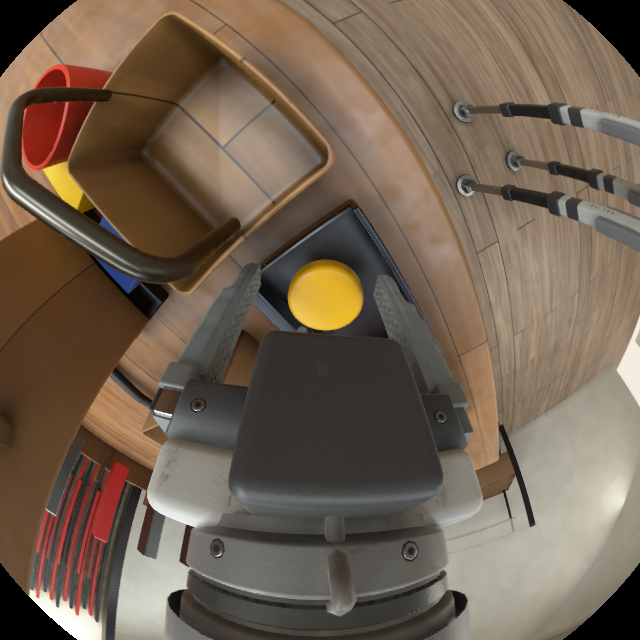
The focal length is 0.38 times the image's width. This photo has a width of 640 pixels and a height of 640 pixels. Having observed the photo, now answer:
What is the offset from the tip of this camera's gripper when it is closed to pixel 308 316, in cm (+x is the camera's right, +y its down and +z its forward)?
(-0.7, 2.6, 0.9)

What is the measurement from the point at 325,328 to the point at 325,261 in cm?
5.1

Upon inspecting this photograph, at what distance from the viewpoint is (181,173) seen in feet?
0.519

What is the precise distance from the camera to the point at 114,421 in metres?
0.504

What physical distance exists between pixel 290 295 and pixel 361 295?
0.161 ft

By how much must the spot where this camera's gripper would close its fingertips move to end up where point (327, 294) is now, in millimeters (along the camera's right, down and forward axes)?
(6, 11, -2)

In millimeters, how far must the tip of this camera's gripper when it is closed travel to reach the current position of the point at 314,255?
29

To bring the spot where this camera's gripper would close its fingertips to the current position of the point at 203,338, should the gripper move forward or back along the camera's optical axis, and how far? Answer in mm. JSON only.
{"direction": "back", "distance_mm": 75}

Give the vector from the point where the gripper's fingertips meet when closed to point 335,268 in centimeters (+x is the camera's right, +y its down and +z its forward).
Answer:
(1.1, -0.5, -1.2)

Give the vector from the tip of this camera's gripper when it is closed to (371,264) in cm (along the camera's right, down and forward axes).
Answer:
(4.2, -1.6, 2.2)

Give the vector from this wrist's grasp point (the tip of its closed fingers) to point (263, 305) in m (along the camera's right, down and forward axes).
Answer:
(-0.044, 0.017, 0.024)

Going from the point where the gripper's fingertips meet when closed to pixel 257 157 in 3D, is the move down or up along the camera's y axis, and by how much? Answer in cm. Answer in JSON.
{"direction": "up", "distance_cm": 9.9}

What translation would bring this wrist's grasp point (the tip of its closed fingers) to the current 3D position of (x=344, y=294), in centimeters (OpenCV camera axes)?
(1.8, 1.1, -0.2)

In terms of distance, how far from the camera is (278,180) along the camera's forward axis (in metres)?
0.168

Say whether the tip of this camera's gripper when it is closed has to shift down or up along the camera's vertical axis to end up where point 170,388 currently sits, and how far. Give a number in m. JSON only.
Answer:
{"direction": "down", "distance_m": 0.051}

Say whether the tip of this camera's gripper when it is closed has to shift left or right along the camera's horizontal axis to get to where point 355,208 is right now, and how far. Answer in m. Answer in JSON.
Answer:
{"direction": "right", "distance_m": 0.024}

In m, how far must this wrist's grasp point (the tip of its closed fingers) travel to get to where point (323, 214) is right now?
0.063

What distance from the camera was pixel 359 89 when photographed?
0.400ft

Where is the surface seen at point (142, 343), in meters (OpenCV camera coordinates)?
(-0.259, 0.034, 0.287)

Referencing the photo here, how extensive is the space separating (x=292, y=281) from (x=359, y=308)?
51 mm
